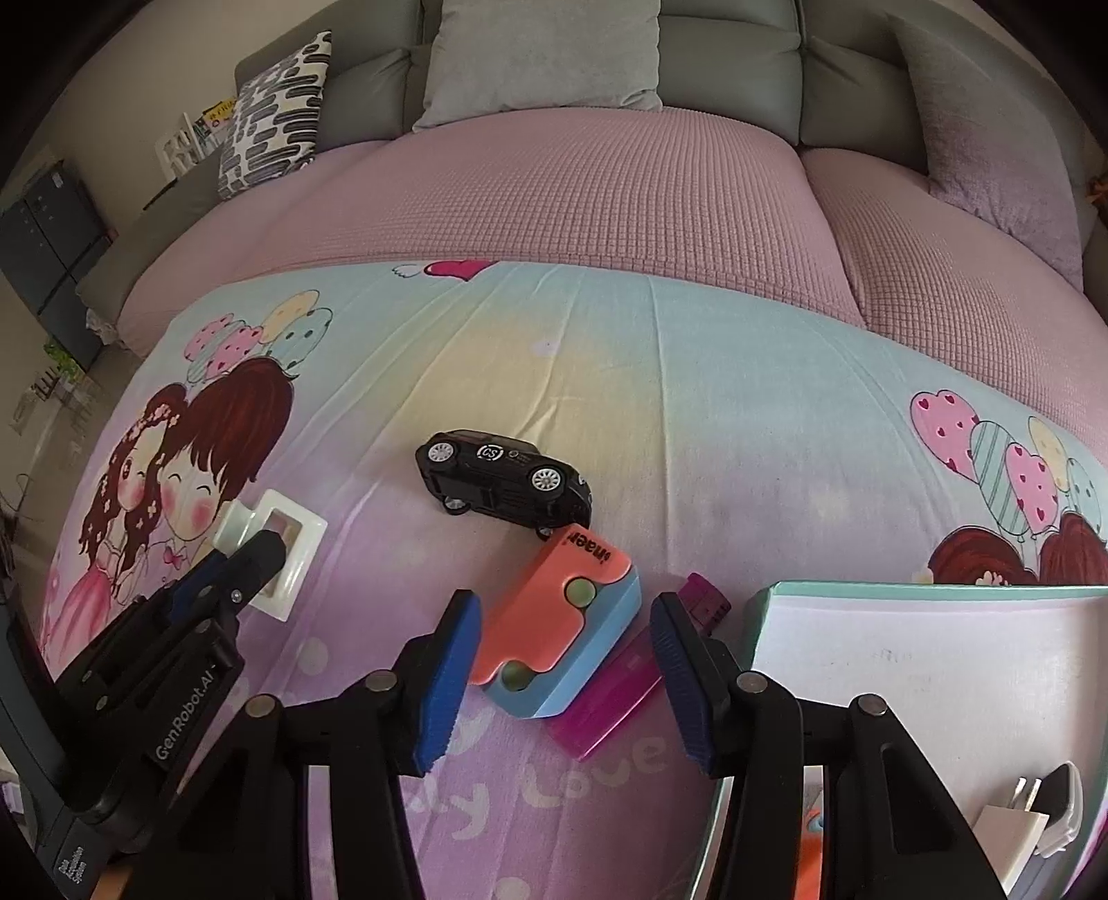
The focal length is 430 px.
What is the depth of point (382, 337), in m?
0.234
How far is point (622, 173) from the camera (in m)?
0.310
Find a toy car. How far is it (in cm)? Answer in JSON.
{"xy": [498, 476], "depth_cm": 15.3}
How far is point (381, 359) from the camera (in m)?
0.226
